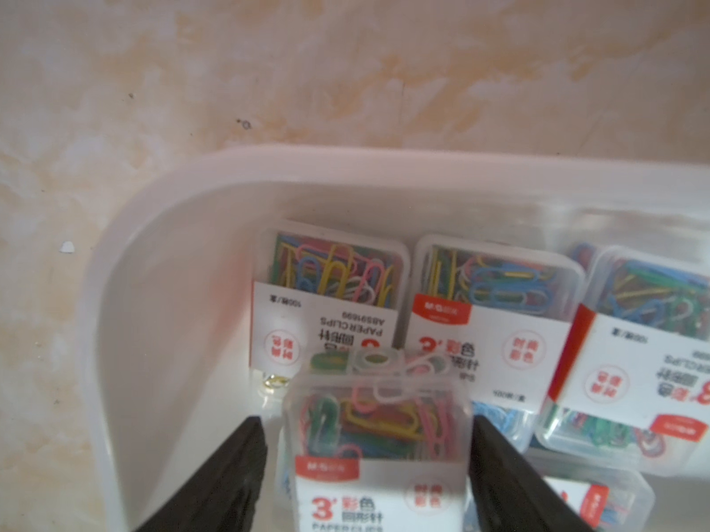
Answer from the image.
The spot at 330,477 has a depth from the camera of 0.08 meters.
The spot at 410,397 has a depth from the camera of 0.08 meters.
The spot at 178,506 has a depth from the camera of 0.06 meters.
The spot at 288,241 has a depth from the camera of 0.10 meters.
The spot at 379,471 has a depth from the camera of 0.08 meters.
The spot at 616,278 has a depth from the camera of 0.09 meters.
